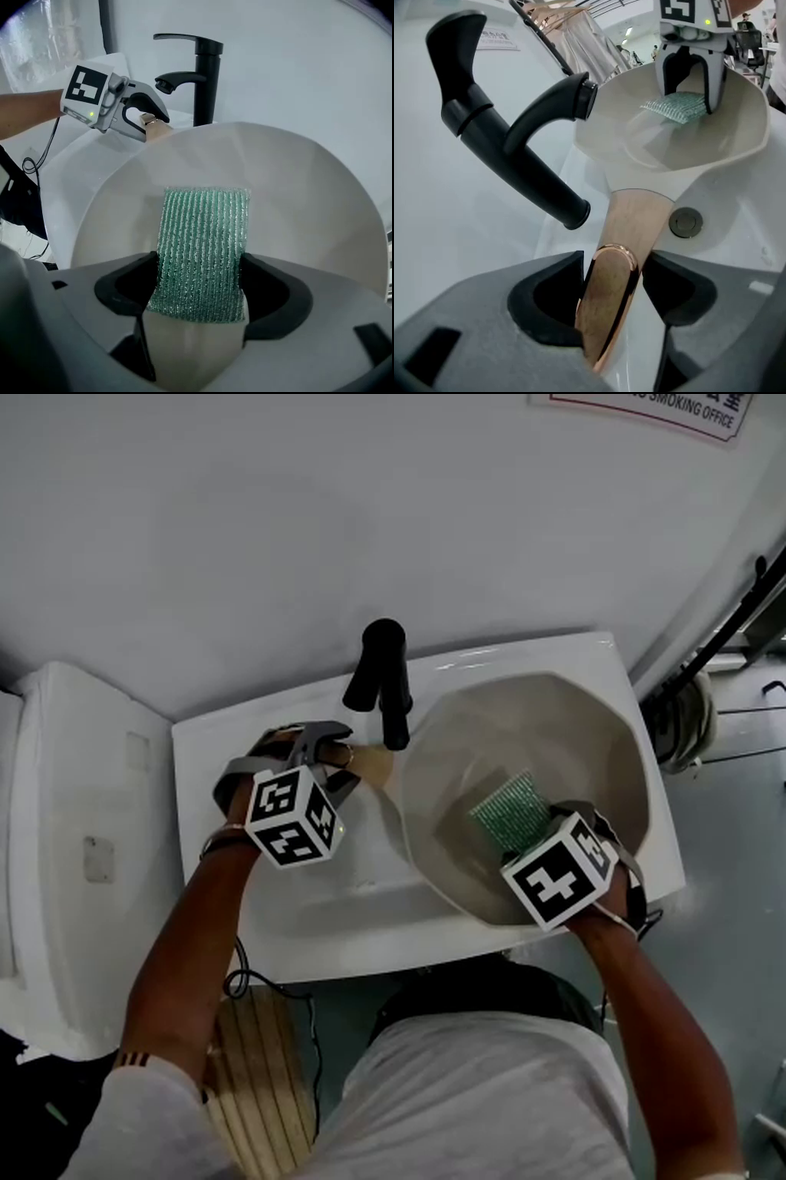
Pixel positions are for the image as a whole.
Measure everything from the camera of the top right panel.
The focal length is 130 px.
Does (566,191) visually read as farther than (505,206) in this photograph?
No

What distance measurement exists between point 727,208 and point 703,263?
0.203 meters

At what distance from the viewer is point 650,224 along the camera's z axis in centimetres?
7.7

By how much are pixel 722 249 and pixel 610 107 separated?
350 millimetres

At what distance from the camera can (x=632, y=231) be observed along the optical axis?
0.259 ft

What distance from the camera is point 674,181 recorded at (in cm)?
8.6

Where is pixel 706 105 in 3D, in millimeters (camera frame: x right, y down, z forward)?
(162, -132, 111)

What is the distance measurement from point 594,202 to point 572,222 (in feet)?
0.143

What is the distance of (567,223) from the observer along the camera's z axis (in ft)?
0.565

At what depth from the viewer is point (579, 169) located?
0.850ft

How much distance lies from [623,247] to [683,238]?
6.49 inches

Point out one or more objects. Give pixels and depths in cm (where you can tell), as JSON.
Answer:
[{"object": "green ribbed scrubber", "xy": [672, 107], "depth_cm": 12.9}, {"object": "sink drain", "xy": [686, 223], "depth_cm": 18.7}, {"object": "black tap", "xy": [511, 136], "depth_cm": 8.6}, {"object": "cream pan", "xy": [724, 136]}]

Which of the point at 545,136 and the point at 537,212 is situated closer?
the point at 537,212

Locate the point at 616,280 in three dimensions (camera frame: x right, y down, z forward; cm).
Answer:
(1.6, 5.6, 7.6)

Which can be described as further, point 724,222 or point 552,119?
point 724,222

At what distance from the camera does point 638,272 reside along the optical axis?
7.2 cm

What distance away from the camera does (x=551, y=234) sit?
0.208 meters

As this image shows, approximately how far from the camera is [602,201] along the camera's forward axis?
0.182 metres
